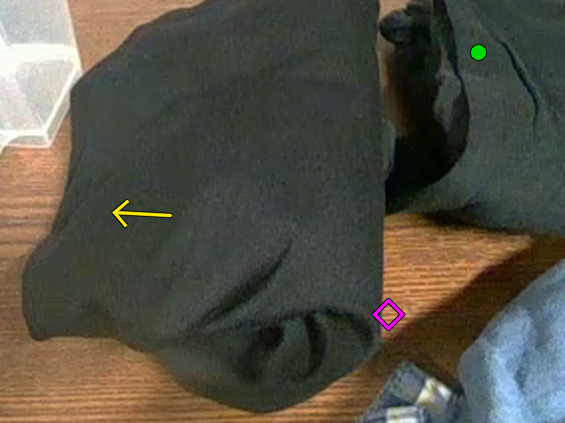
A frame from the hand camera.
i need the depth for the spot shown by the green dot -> Around 26.1 cm.
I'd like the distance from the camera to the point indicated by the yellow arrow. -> Roughly 21.6 cm from the viewpoint.
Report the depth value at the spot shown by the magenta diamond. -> It's roughly 24.8 cm from the lens.
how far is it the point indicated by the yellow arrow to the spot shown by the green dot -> Approximately 15.6 cm.
